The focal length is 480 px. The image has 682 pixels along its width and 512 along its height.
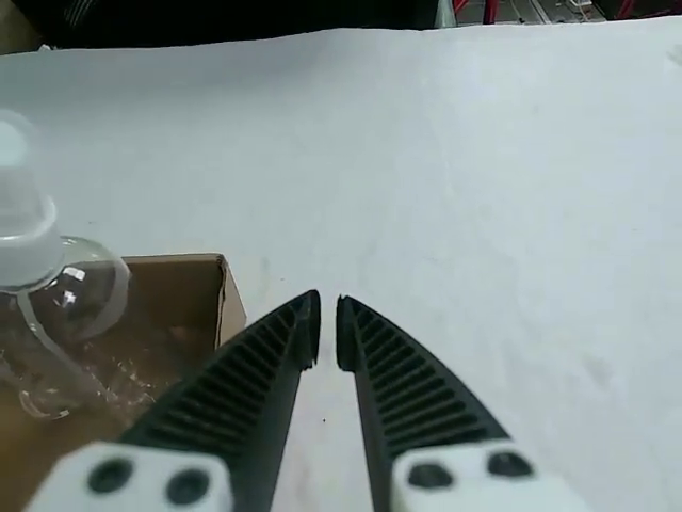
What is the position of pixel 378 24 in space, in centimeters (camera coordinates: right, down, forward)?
(2.7, -23.6, 49.0)

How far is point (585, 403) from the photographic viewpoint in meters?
0.22

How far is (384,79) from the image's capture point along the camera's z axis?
0.40 meters

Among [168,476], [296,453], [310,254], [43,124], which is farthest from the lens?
[43,124]

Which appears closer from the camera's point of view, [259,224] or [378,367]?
[378,367]

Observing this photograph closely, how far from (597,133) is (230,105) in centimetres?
27.7

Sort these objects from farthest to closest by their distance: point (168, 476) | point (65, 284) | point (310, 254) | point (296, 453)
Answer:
point (310, 254) → point (296, 453) → point (65, 284) → point (168, 476)

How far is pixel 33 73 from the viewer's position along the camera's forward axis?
429mm

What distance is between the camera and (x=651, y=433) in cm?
20.9

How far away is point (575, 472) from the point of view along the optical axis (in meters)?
0.20

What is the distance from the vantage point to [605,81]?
387 millimetres

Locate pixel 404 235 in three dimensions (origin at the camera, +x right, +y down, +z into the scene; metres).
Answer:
(0.031, -0.013, 0.289)

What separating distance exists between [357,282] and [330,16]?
0.33 m

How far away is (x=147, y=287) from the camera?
216 millimetres

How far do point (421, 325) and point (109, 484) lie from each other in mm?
189

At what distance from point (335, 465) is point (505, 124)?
0.880 ft

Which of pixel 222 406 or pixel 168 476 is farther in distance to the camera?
pixel 222 406

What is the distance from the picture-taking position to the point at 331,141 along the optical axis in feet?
1.15

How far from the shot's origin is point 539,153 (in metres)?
0.33

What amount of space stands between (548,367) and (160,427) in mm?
194

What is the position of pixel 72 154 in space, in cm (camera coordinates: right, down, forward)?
(-20.2, -7.4, 35.0)

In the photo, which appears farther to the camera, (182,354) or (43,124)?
(43,124)

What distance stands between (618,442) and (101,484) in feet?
0.68
